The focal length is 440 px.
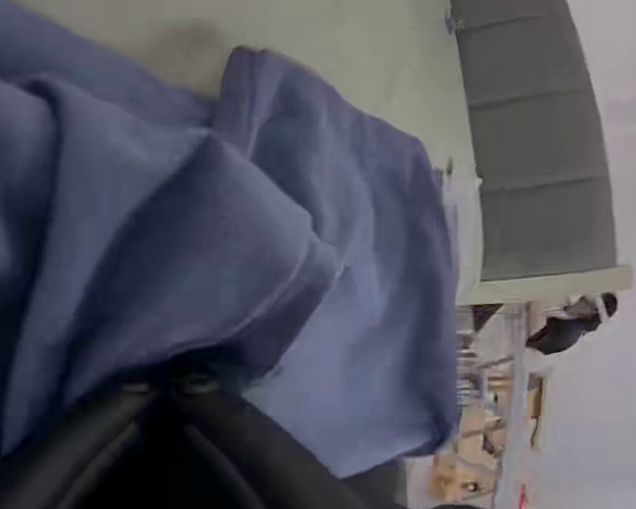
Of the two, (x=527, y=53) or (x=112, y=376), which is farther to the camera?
(x=527, y=53)

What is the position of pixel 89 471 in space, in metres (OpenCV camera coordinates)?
(-0.036, 0.040, 0.065)

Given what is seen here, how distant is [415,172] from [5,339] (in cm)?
19.0

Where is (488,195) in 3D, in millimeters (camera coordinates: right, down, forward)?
(331, -98, 821)

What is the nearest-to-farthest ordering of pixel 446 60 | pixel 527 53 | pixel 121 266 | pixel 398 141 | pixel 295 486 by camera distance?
pixel 295 486 → pixel 121 266 → pixel 398 141 → pixel 446 60 → pixel 527 53

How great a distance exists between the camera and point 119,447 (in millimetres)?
74

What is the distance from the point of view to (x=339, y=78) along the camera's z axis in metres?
0.262

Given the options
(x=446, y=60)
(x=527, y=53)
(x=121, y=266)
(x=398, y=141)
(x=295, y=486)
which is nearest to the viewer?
(x=295, y=486)

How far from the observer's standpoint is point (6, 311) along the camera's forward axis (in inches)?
2.98

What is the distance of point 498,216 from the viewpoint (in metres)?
0.818

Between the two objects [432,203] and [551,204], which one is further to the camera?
[551,204]

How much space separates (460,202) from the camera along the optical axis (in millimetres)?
702

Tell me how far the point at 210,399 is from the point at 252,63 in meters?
0.103

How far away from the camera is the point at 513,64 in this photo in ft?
2.576

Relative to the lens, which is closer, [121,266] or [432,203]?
[121,266]

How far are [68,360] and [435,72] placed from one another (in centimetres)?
63.2

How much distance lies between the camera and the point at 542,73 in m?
0.769

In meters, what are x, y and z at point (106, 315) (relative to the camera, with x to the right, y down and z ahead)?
(-0.043, 0.014, 0.084)

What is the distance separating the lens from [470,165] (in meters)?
0.789

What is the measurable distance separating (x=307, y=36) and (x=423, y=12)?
45.4 centimetres

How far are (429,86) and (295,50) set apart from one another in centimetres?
39.6

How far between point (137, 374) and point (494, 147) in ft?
2.777

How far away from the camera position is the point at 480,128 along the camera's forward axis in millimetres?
816
